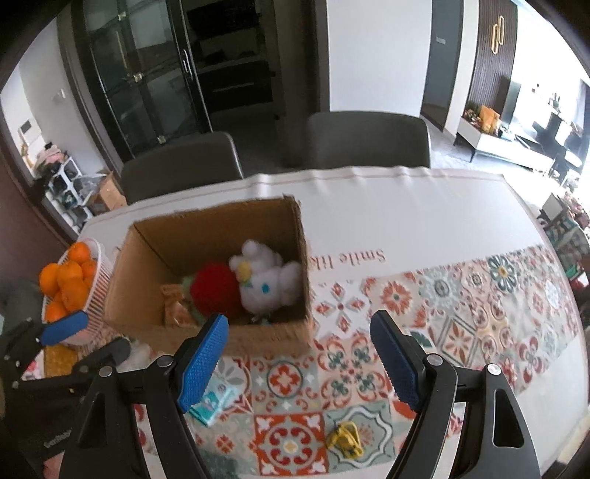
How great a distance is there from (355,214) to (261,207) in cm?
23.6

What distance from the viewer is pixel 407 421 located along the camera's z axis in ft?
0.73

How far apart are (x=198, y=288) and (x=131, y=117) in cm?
153.4

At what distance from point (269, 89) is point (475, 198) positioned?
2.91m

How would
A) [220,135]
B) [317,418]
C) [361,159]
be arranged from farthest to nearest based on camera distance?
[361,159] → [220,135] → [317,418]

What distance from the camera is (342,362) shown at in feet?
0.93

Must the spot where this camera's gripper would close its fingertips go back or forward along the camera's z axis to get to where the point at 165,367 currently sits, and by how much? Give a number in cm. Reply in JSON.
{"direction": "back", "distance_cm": 6.3}

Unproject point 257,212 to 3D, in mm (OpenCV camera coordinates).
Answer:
(-47, -48, 259)

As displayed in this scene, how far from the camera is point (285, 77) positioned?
109.3cm

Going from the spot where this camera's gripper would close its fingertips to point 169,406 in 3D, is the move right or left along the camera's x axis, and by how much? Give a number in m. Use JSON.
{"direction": "left", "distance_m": 0.041}

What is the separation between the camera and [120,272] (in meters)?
0.22

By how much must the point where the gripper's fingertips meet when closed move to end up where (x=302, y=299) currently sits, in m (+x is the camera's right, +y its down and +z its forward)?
(0.004, 0.017, 0.131)

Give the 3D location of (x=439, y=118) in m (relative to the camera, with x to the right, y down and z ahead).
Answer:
(1.904, -1.819, 2.221)

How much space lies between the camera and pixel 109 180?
45.96 inches

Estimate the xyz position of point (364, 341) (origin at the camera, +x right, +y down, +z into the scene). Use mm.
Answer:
(94, 124, 297)

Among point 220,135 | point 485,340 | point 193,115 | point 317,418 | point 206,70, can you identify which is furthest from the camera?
point 206,70

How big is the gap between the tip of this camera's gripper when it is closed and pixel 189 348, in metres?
0.07

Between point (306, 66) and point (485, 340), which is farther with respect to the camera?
point (306, 66)

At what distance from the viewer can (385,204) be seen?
44.4cm

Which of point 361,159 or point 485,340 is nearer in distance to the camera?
point 485,340

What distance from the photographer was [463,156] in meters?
1.86

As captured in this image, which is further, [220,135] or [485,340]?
[220,135]

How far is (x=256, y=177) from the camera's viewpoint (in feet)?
1.68

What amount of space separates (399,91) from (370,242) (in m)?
1.20

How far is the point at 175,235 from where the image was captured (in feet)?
0.91

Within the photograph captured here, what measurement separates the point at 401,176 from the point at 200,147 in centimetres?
49.5

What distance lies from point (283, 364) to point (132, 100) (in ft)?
5.42
